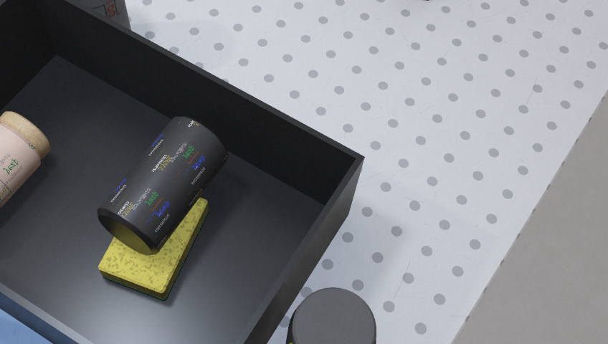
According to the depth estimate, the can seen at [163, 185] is 25.0in from the camera.
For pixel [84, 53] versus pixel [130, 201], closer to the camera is pixel [130, 201].
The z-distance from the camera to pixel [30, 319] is 23.4in.
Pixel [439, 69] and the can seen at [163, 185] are 14.6in apart.
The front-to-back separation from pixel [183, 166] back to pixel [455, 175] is 4.9in.
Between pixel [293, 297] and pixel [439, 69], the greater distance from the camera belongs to pixel [439, 69].
